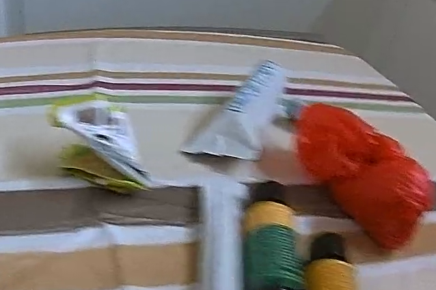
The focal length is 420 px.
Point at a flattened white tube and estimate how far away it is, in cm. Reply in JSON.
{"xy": [242, 118], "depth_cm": 24.3}
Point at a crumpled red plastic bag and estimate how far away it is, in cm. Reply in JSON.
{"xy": [365, 172], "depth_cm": 19.9}
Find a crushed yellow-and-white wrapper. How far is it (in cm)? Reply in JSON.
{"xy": [105, 145], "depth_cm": 19.7}
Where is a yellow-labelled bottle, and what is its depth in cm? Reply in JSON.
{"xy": [334, 289], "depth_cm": 15.4}
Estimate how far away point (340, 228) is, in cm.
21.0
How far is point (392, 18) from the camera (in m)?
0.742
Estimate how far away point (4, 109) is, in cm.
26.3
